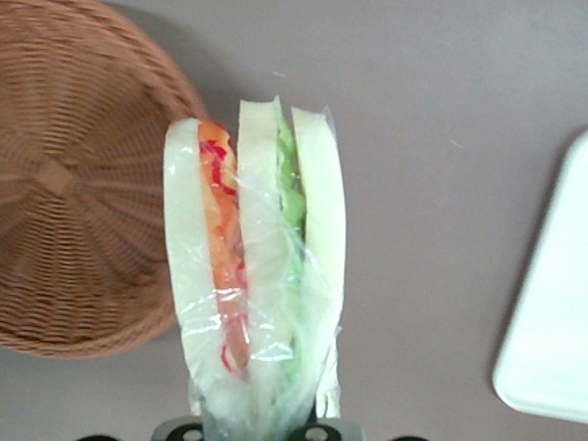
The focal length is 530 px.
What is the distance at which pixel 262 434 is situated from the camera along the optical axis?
113 mm

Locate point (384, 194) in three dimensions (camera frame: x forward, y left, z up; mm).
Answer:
(436, -75, 22)

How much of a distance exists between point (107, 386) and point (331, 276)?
46.1 centimetres

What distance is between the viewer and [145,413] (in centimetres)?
52.4

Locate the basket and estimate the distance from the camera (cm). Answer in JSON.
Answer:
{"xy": [23, 163], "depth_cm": 43.6}

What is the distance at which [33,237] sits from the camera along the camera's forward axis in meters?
0.457

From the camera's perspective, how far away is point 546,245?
17.16 inches

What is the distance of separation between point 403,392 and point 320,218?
0.414 metres

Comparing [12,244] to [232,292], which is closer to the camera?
[232,292]

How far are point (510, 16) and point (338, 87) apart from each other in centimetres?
13.8

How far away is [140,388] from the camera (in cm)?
51.5

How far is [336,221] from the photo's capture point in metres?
0.128

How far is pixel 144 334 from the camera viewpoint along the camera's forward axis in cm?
43.0

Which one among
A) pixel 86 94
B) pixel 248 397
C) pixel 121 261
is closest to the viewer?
pixel 248 397

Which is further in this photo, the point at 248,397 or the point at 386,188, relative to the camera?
the point at 386,188

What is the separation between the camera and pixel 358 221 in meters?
0.445

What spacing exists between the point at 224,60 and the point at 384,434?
37.9 centimetres

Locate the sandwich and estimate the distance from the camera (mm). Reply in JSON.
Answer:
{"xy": [259, 259], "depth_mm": 124}

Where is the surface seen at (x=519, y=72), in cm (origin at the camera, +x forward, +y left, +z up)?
(39.8, -17.3, 11.4)
